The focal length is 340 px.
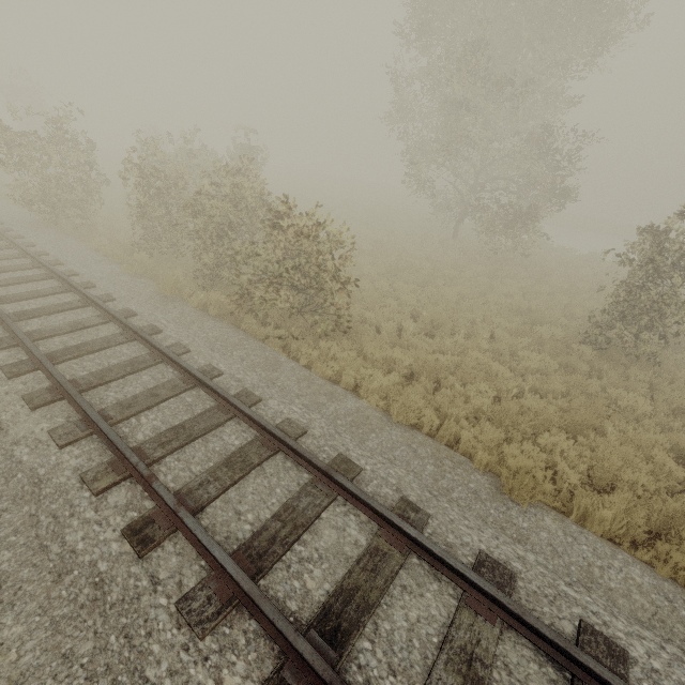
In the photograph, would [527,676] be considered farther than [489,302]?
No

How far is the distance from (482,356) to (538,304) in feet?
18.9

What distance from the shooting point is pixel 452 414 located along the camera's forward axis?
6.79 metres

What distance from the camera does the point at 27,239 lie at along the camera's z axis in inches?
441

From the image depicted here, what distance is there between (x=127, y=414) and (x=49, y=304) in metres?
4.72

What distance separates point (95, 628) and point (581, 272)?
23.2 metres

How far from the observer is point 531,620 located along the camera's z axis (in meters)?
3.23

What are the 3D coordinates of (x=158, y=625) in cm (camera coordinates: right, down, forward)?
(-163, 252, 304)

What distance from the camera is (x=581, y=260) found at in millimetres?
21656

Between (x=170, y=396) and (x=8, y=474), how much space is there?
2.03 metres

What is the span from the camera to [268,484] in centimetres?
442

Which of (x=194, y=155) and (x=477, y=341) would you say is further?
(x=194, y=155)

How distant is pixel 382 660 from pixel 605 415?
663 centimetres

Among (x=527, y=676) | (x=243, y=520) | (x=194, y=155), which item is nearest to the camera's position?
(x=527, y=676)

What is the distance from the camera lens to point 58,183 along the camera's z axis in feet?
42.7

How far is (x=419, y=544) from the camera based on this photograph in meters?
3.84

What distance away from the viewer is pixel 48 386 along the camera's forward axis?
5.36 m

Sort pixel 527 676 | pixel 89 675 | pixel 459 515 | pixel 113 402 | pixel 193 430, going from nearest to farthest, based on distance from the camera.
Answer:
pixel 89 675 → pixel 527 676 → pixel 459 515 → pixel 193 430 → pixel 113 402

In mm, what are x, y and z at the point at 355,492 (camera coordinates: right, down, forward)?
(164, 1844, 4199)

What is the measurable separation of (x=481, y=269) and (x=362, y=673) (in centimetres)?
1555

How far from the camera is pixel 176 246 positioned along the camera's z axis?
13.0 m

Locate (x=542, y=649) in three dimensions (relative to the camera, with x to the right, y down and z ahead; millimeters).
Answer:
(1855, 2850, 3184)
